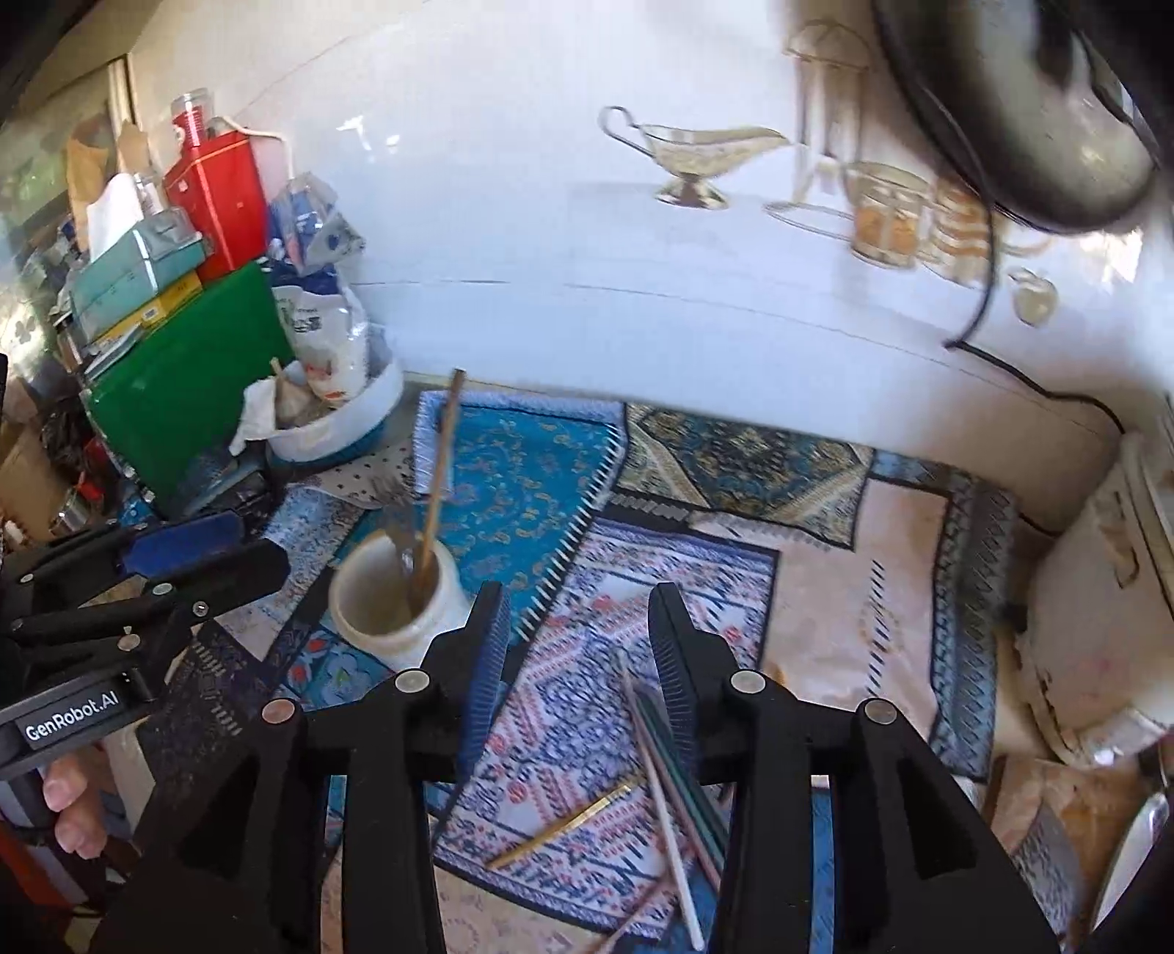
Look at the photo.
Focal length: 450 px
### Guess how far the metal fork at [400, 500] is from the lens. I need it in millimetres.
Roughly 450 millimetres.

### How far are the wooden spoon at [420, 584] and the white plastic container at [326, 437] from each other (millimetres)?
Roughly 204 millimetres.

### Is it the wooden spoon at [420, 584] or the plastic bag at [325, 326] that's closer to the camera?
The wooden spoon.

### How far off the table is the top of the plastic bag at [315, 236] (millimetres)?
Roughly 321 millimetres.

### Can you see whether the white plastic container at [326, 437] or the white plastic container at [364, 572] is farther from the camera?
The white plastic container at [326, 437].

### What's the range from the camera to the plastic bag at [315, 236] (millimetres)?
Roughly 305 millimetres.

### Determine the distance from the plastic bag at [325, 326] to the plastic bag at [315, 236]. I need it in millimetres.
Roughly 91 millimetres.

